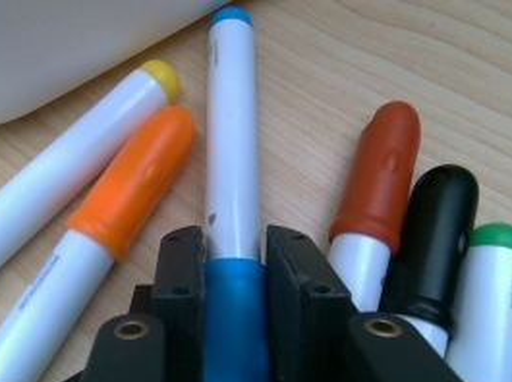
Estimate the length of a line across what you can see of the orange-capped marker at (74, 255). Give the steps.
True span ≈ 1.3 cm
Edge pixels: (58, 245), (103, 275)
Span in pixels = √((103 - 58)² + (275 - 245)²) = 54 px
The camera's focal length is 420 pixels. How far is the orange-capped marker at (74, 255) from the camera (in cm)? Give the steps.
Depth = focal length × true span / span in pixels = 420 × 1.3 / 54 = 10.1 cm
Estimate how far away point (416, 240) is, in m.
0.104
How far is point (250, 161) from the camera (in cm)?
9.5
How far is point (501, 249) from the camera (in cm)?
10.2
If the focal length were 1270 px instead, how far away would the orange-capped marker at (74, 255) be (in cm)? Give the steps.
Depth = focal length × true span / span in pixels = 1270 × 1.3 / 54 = 30.6 cm
